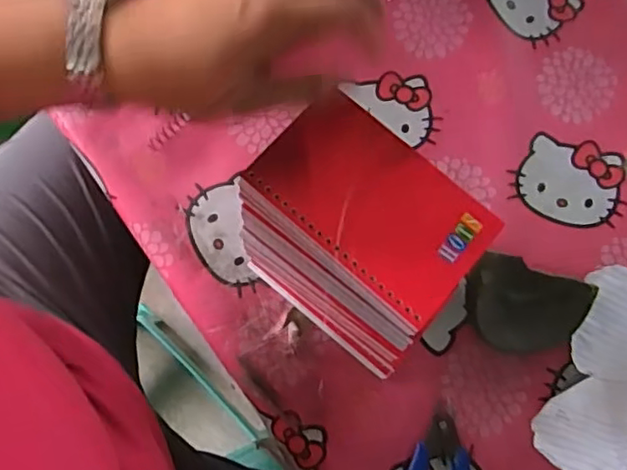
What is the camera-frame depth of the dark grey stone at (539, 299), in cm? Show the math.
Edge pixels: (468, 276), (582, 321)
Real size across the view ≈ 9.0 cm
Apparent size = sqrt((582 - 468)^2 + (321 - 276)^2) = 123 px
Focal length ≈ 620 px
Depth = focal length * real size / apparent size = 620 * 9.0 / 123 = 45.4 cm
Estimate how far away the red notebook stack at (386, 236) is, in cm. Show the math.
Edge pixels: (261, 153), (444, 302)
Real size across the view ≈ 15.3 cm
Apparent size = sqrt((444 - 261)^2 + (302 - 153)^2) = 236 px
Depth = focal length * real size / apparent size = 620 * 15.3 / 236 = 40.2 cm
